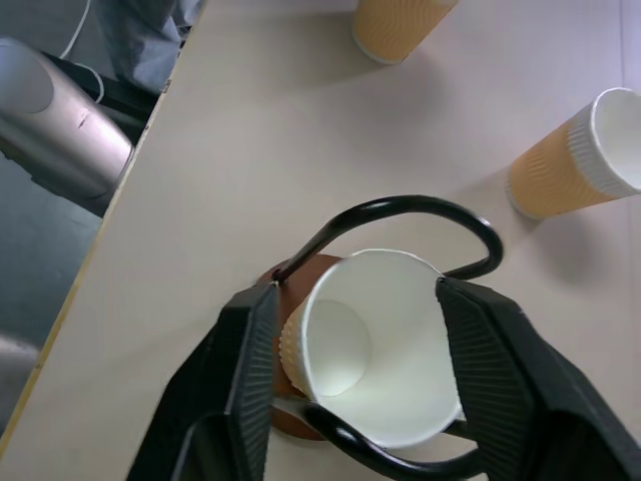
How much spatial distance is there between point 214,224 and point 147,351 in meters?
0.082

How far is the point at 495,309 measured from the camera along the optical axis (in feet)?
0.254

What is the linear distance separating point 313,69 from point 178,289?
0.189 m

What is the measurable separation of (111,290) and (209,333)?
0.170 m

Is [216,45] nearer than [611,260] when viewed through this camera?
Yes

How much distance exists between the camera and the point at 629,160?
0.278 metres

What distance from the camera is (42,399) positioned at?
19.4cm

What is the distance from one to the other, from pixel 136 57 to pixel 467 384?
929mm

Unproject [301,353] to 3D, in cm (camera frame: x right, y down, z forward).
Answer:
(-0.5, 4.2, 14.8)

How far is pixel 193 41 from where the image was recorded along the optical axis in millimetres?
273

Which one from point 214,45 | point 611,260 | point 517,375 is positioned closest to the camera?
point 517,375

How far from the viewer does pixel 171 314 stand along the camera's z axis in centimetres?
22.4

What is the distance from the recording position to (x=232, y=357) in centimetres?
6.9

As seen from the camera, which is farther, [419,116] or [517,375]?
[419,116]

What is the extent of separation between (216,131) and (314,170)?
0.232 ft

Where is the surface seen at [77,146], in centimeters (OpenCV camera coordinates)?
(-23.9, -9.4, 39.3)

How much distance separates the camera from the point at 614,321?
339 millimetres

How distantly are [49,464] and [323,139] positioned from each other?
245 mm

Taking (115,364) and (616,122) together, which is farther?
(616,122)

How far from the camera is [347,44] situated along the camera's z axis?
0.315m

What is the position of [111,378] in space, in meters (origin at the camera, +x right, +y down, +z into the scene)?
(-0.107, 0.073, 0.206)

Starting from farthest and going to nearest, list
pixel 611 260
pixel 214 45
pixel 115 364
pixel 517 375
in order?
pixel 611 260 → pixel 214 45 → pixel 115 364 → pixel 517 375

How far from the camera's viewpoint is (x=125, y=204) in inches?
9.08
